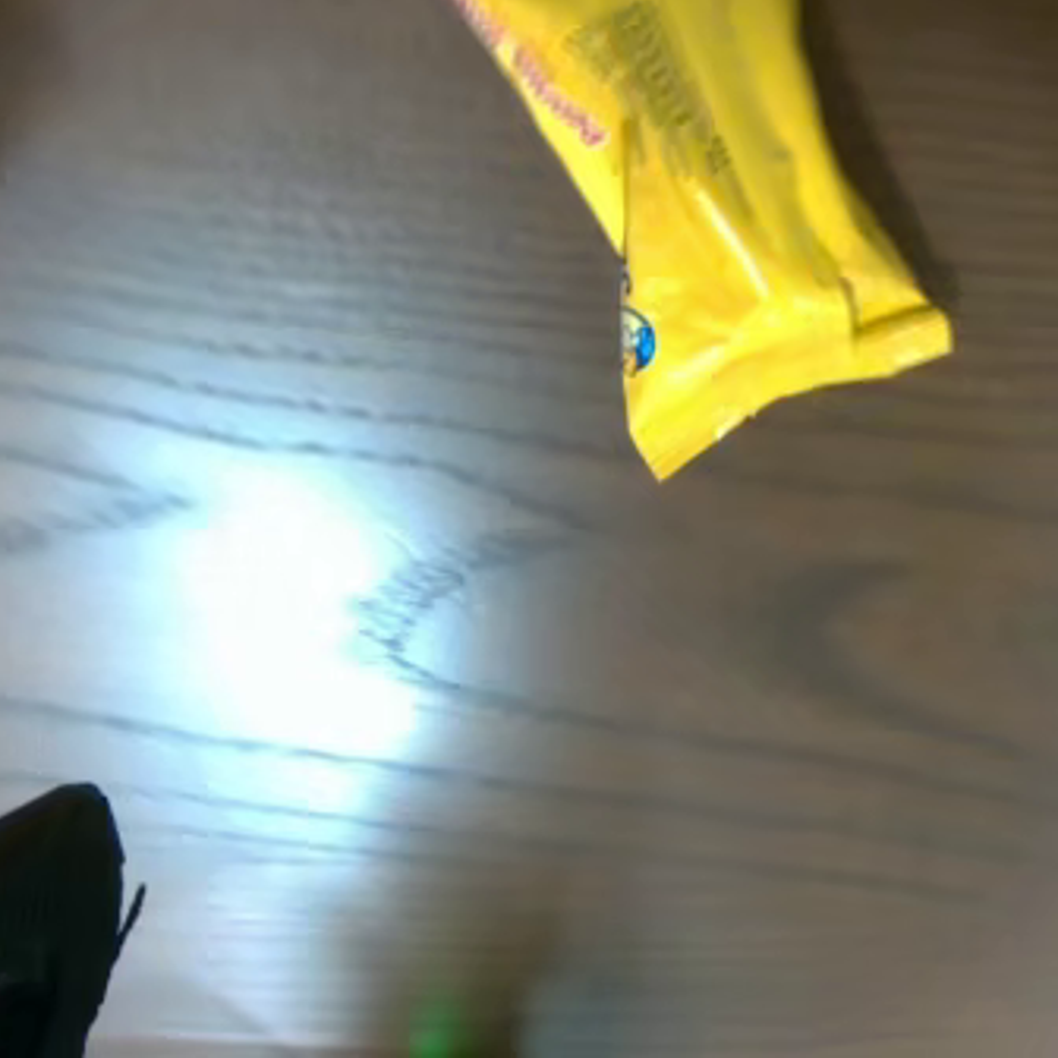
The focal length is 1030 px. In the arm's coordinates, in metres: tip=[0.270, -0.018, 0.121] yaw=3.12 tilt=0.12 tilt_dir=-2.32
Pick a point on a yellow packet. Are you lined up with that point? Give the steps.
Yellow packet: at (634, 17)
Where the gripper would land: (557, 442)
Offset right in the image ≈ 0.012 m
Offset up in the image ≈ 0.081 m
Image right, in the arm's axes = (cos(yaw), sin(yaw)) = (cos(3.12), sin(3.12)) = (-1.000, 0.022)
Image up, in the arm's axes = (-sin(yaw), cos(yaw)) = (-0.022, -1.000)
Move = offset right * image right + offset up * image up = 0.012 * (-1.000, 0.022) + 0.081 * (-0.022, -1.000) = (-0.014, -0.081) m
Target = tip + move = (0.270, -0.018) + (-0.014, -0.081) = (0.256, -0.099) m
Distance to move = sqrt((-0.014)^2 + (-0.081)^2) = 0.082 m
Lined up (within 0.02 m)? 0.082 >= 0.02, so no
